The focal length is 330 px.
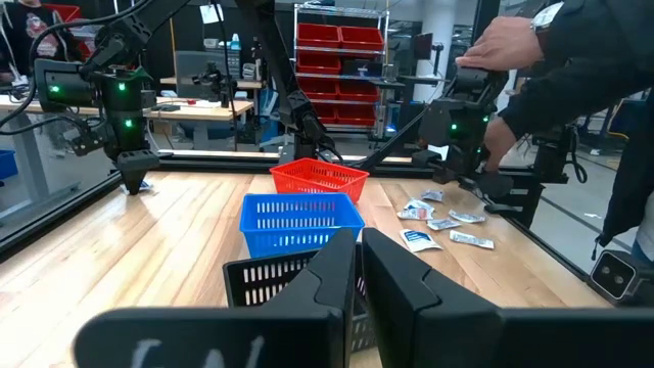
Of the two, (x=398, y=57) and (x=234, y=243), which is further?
(x=398, y=57)

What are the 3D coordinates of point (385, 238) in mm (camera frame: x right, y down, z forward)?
(16, 15, 95)

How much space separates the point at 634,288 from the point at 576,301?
0.06 meters

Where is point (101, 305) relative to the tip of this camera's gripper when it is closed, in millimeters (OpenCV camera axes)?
(-252, 106, 237)

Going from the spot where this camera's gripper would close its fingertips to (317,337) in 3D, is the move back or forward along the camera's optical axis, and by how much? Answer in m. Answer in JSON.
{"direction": "back", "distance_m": 0.074}

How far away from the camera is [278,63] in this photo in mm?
654

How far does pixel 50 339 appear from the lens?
302 millimetres

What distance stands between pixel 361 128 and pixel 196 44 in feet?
5.05

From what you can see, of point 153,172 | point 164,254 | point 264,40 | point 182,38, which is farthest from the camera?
point 182,38

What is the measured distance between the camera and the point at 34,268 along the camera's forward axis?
398 mm

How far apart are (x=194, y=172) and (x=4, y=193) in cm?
219.1

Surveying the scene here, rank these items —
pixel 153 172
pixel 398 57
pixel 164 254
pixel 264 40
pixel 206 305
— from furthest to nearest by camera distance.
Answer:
pixel 398 57 > pixel 153 172 > pixel 264 40 > pixel 164 254 > pixel 206 305

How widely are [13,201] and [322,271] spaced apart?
2798mm

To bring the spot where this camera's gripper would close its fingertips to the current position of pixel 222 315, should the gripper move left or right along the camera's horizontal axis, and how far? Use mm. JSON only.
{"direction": "left", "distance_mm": 21}

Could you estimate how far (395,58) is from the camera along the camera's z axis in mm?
3160

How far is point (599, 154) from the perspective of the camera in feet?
10.29

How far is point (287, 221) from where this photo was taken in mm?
493

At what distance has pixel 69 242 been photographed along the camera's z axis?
1.492 feet

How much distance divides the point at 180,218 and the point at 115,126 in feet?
0.60

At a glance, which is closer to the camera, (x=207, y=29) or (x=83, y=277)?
(x=83, y=277)

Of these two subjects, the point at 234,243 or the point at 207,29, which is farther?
the point at 207,29

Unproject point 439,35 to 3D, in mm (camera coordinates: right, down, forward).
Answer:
(1027, -1417, 3068)

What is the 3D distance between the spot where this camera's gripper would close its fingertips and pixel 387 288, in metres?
0.03

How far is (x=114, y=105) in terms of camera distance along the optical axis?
20.58 inches

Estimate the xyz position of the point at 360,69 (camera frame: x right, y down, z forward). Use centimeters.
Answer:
(21.6, -83.9, 234.9)

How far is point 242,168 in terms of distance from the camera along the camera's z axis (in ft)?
2.56

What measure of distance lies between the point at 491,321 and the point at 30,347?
406 millimetres
